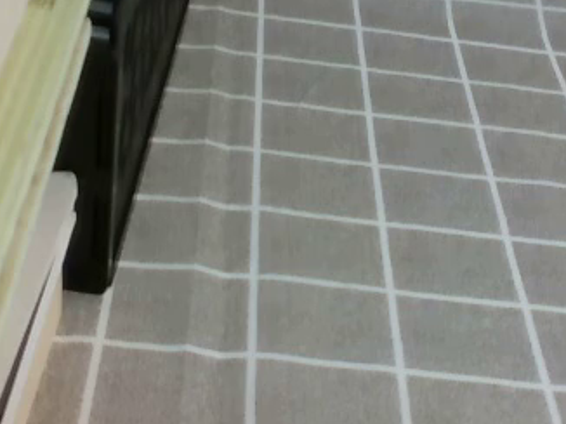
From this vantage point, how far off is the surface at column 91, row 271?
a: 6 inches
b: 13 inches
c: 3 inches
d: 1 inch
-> b
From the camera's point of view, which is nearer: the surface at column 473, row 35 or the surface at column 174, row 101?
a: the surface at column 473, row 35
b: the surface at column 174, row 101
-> b
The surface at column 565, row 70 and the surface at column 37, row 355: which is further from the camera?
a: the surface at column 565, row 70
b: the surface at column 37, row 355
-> a
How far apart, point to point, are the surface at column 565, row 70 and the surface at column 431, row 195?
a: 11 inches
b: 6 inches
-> b
